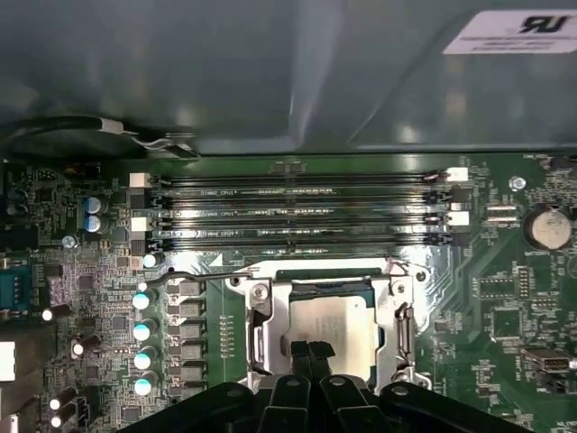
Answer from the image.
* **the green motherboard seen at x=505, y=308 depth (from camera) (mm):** 183
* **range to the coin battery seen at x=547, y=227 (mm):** 178
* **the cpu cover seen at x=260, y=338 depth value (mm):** 173
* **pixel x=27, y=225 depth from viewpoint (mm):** 175
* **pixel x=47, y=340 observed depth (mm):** 172
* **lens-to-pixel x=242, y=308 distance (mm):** 179
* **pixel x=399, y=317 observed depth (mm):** 176
